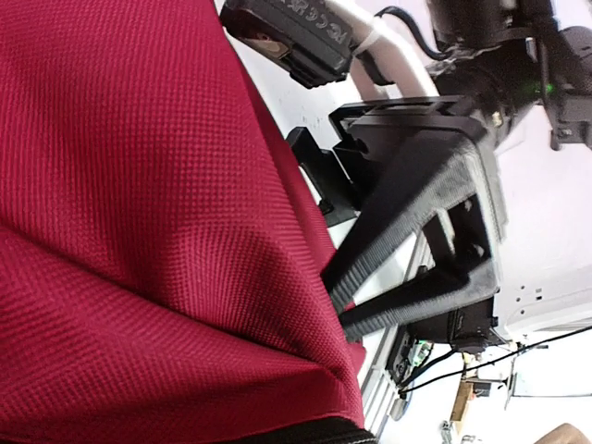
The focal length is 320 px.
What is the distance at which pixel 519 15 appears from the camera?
0.356 feet

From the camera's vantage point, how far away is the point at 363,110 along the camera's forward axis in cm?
15.6

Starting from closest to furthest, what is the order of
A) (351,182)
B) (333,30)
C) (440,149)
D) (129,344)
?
1. (129,344)
2. (440,149)
3. (333,30)
4. (351,182)

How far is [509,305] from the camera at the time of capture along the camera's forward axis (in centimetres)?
31.9

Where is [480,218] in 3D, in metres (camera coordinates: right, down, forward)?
(0.062, 0.001, 0.089)

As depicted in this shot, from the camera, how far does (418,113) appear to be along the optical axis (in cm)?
10.9

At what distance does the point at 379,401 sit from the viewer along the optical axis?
0.361m

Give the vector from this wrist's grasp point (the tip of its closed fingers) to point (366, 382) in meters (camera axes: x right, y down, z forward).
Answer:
(0.101, 0.162, 0.266)

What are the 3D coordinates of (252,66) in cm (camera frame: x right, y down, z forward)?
(-3.3, -13.9, 26.8)

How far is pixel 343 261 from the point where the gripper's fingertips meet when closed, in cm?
4.1

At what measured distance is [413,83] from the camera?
0.402 ft

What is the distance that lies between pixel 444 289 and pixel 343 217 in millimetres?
104

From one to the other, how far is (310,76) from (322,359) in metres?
0.104

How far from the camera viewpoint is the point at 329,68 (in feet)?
0.365

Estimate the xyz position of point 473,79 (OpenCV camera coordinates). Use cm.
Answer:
(9.5, -7.0, 13.3)

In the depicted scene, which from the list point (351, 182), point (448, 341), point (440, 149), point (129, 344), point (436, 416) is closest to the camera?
point (129, 344)

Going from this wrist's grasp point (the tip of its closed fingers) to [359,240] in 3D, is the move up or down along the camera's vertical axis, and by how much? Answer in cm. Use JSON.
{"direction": "up", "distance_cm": 4.5}

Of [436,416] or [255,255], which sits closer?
[255,255]

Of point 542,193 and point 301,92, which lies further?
point 542,193

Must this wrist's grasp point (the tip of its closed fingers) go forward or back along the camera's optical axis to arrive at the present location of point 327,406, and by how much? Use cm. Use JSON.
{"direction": "back", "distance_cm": 2.6}

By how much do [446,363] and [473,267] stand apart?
2.315 feet

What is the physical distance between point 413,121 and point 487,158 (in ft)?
0.109

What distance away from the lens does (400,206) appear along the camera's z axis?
88mm

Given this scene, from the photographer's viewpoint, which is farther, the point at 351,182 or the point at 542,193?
the point at 542,193

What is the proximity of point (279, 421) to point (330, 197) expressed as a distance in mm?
148

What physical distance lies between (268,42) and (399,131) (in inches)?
2.44

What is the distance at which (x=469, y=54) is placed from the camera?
139mm
